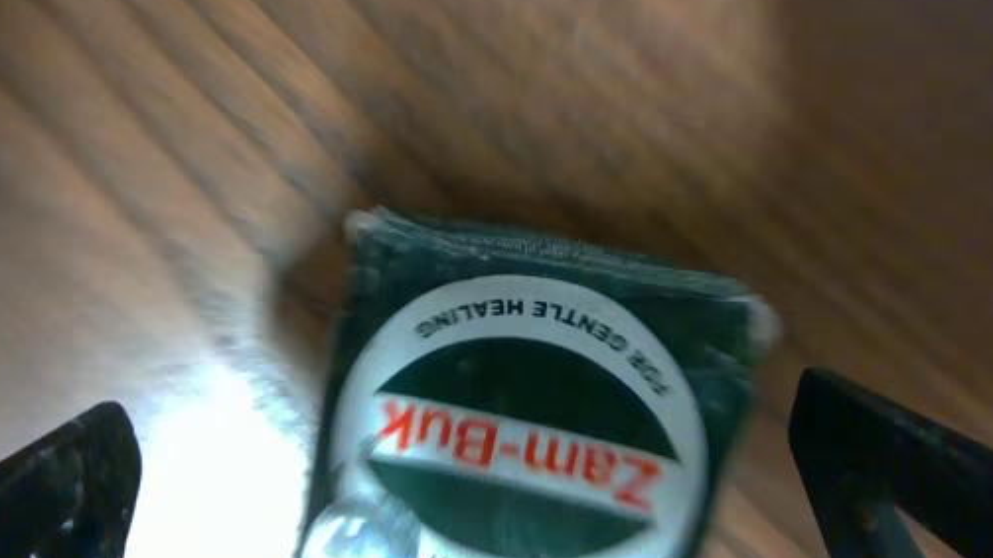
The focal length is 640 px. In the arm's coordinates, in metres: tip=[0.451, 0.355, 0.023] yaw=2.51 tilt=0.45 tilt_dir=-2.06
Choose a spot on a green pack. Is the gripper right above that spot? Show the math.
Green pack: pixel (545, 359)
Where the gripper would land: (446, 440)
Error right in the picture ≈ 0.016 m
Error up in the picture ≈ 0.013 m
Picture right, in the arm's axes = (cos(yaw), sin(yaw)) = (cos(2.51), sin(2.51)) = (-0.807, 0.590)
Picture up, in the arm's axes = (-sin(yaw), cos(yaw)) = (-0.590, -0.807)
Move = error right × picture right + error up × picture up = 0.016 × (-0.807, 0.590) + 0.013 × (-0.590, -0.807) = (-0.021, -0.001) m
New position = tip + move = (0.451, 0.355) + (-0.021, -0.001) = (0.430, 0.354) m
Distance to move = √((-0.021)² + (-0.001)²) = 0.021 m
Lined up (within 0.02 m)? 0.021 ≥ 0.02, so no
